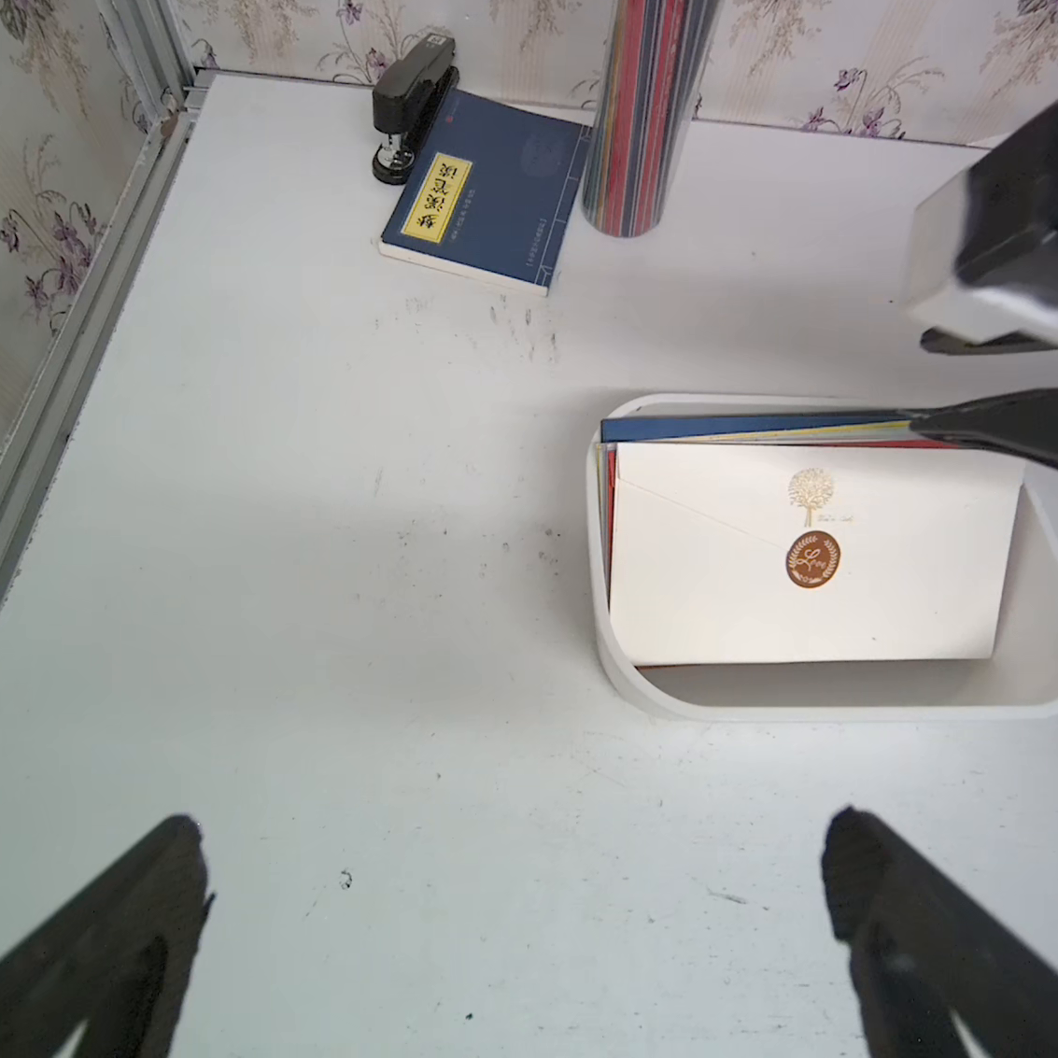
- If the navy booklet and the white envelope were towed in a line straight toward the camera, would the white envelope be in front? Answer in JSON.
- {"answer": "yes"}
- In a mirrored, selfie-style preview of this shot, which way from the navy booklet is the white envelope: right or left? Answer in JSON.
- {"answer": "left"}
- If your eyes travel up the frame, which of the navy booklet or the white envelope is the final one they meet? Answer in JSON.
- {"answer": "the navy booklet"}
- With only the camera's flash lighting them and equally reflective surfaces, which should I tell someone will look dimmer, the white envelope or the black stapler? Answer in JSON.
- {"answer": "the black stapler"}
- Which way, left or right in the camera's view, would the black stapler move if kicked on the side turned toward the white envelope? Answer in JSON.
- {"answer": "left"}
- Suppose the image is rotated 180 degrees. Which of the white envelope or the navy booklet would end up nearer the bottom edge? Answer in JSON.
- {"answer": "the navy booklet"}
